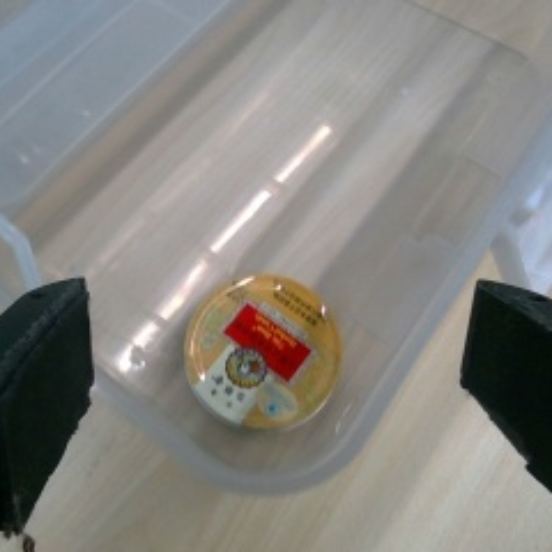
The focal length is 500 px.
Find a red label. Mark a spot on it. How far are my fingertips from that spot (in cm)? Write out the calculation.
Where the fingertips would meet: pixel (280, 304), depth ~ 11.2 cm
Red label: pixel (263, 350), depth ~ 21.7 cm
Forward = object depth - fingertip depth = 21.7 - 11.2 = 10.5 cm
Right of the fingertips ~ 0.3 cm
Down from the fingertips ~ 2.6 cm
Straight-line distance = sqrt(forward**2 + right**2 + down**2) = sqrt(10.5**2 + 0.3**2 + 2.6**2) = 10.8 cm
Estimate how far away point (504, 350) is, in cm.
8.5
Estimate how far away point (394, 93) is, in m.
0.30
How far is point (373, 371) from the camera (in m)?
0.24
